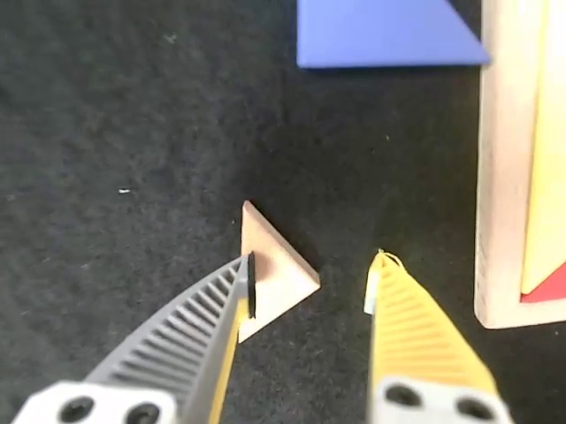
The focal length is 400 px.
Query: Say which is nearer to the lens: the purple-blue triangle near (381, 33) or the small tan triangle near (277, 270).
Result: The purple-blue triangle
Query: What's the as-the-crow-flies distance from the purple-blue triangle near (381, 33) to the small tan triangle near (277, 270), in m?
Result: 0.07 metres
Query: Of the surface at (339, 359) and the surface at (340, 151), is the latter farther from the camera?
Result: No
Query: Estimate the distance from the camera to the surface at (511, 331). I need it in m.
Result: 0.14 metres
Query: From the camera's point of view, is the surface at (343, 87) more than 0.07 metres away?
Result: Yes
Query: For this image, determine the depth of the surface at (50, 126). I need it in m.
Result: 0.11 metres
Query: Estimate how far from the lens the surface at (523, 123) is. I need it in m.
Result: 0.10 metres
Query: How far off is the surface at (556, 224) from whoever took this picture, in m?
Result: 0.12 metres
